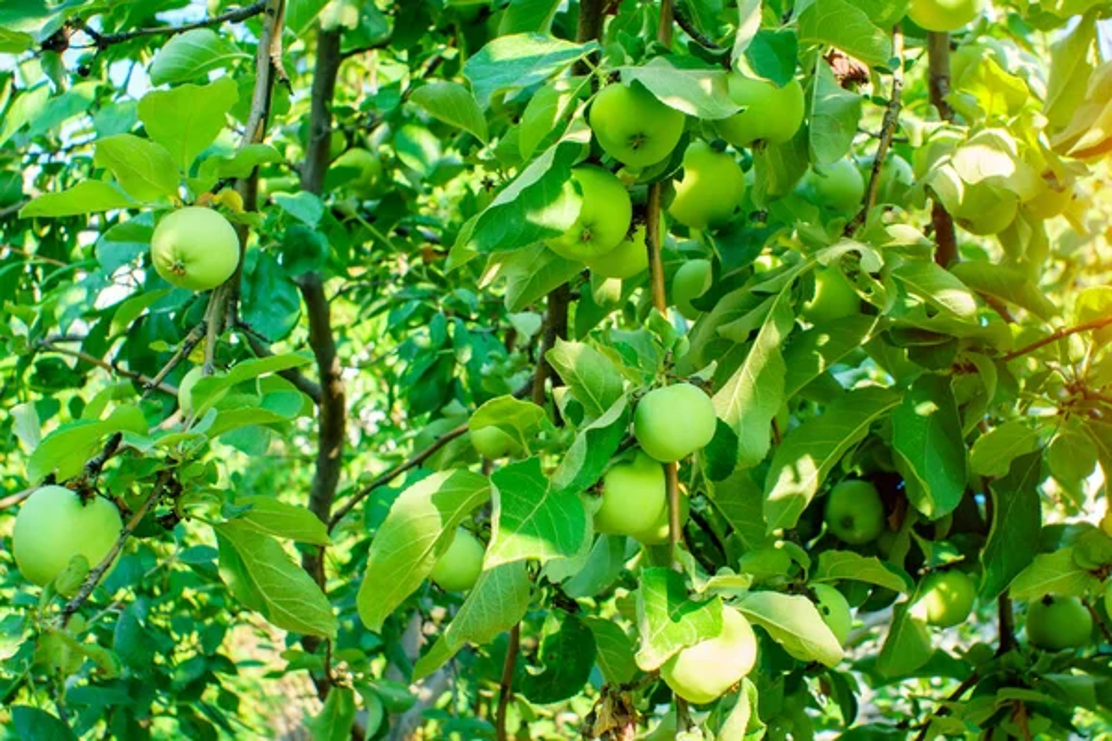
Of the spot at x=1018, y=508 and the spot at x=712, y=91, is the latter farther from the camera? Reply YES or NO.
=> NO
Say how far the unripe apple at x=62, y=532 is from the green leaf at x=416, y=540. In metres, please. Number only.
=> 0.18
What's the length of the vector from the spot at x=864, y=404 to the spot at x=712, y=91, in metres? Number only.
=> 0.28
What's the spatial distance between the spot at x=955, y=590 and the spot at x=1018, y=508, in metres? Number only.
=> 0.07
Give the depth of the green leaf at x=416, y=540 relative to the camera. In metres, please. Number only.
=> 0.88
